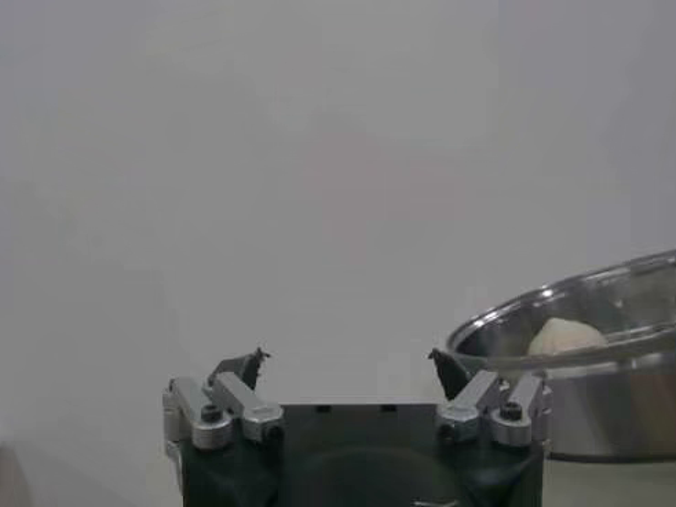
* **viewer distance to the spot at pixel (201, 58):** 69.5 cm
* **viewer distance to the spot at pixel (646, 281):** 46.5 cm
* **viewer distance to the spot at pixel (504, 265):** 74.3 cm
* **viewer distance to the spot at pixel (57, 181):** 67.5 cm
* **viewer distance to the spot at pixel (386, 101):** 72.7 cm
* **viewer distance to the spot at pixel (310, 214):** 71.5 cm
